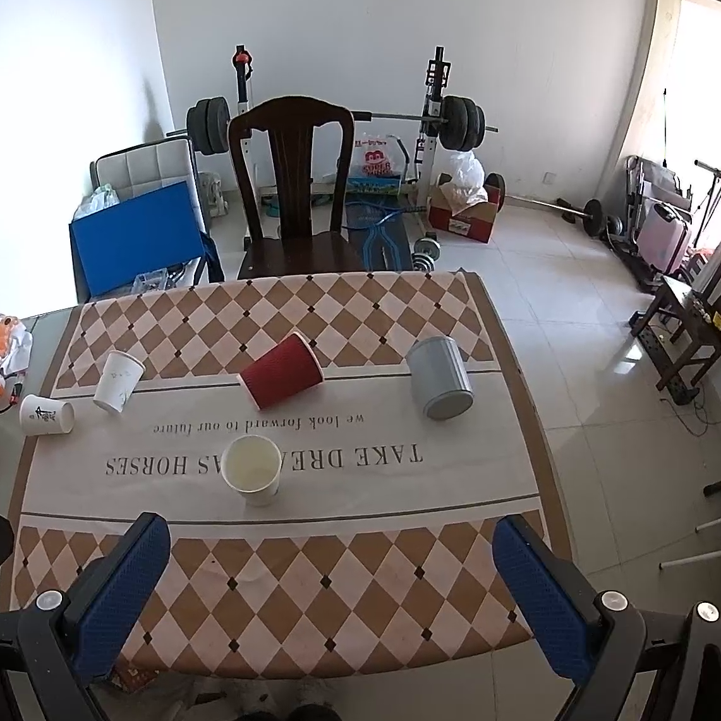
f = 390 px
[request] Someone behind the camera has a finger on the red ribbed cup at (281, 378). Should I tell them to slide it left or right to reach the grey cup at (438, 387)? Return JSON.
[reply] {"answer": "right"}
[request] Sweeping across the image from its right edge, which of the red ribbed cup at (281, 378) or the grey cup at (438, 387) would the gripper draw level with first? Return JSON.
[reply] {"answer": "the grey cup"}
